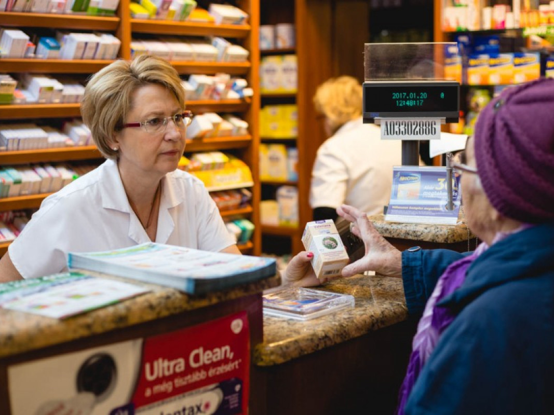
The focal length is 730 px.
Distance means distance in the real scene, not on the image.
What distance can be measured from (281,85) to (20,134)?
3016 mm

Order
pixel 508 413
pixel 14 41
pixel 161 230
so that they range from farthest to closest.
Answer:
pixel 14 41
pixel 161 230
pixel 508 413

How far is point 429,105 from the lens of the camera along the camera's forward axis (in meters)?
2.63

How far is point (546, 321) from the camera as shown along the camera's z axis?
4.19 feet

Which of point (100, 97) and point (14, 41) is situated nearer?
point (100, 97)

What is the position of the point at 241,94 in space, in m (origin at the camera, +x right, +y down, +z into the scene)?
(-0.28, -0.88, 5.70)

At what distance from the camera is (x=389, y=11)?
719 centimetres

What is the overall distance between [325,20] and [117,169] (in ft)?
15.0

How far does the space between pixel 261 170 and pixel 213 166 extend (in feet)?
5.12

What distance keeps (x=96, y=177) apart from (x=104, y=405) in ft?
4.42

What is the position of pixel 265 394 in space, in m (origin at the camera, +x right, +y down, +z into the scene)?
(-0.03, 0.44, 1.71)

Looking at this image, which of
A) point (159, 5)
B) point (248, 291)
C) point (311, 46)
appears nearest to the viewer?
point (248, 291)

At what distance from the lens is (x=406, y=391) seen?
156 centimetres

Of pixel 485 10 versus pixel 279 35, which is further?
pixel 279 35

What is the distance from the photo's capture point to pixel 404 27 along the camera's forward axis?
7197 millimetres

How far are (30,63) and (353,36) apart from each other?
352 centimetres

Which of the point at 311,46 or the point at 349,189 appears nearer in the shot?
the point at 349,189

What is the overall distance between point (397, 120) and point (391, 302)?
0.83m

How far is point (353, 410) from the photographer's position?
6.47 ft

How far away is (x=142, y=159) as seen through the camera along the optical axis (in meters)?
2.60

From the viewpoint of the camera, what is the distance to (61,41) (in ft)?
15.1

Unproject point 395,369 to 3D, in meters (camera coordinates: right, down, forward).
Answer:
(0.35, 0.47, 2.14)

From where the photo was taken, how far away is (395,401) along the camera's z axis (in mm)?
2142
